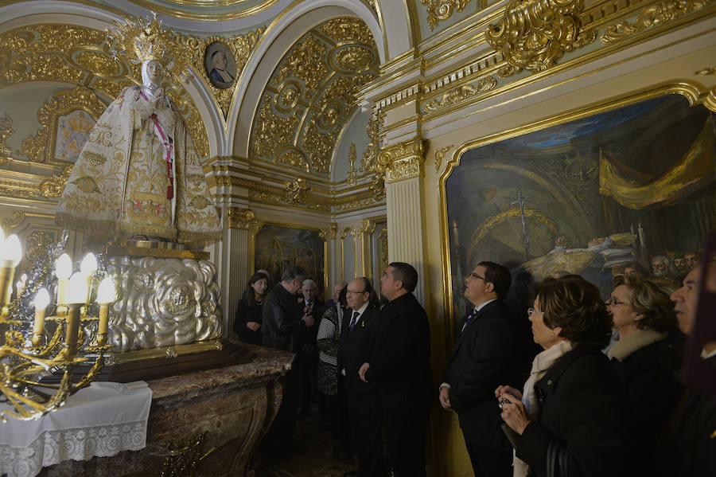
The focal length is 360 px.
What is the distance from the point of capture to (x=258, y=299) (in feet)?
16.1

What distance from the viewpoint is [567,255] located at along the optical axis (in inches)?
111

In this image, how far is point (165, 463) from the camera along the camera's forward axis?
2.15m

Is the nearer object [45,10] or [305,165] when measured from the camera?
[45,10]

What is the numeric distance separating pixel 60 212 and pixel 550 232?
3594mm

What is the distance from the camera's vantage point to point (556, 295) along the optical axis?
4.88ft

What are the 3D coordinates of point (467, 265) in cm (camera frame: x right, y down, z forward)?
(102, 25, 339)

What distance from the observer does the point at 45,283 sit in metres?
4.70

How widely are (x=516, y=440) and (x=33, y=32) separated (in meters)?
8.77

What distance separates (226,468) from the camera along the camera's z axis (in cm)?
255

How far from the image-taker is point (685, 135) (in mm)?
2363

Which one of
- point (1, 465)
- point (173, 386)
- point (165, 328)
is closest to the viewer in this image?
point (1, 465)

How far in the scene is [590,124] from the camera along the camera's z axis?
2797mm

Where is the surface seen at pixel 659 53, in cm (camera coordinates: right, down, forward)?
(212, -130, 255)

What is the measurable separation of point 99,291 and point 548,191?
304cm

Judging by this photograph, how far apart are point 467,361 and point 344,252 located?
6.15m

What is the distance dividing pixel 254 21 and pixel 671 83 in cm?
650

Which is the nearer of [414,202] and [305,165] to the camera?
[414,202]

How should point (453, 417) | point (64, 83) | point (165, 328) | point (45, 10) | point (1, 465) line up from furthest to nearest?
point (64, 83) > point (45, 10) > point (453, 417) > point (165, 328) > point (1, 465)

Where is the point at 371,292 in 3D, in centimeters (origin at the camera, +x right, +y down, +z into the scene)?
(13, 55, 366)

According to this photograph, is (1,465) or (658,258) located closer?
(1,465)

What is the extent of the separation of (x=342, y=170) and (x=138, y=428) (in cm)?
737

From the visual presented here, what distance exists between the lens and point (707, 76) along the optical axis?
7.72 ft
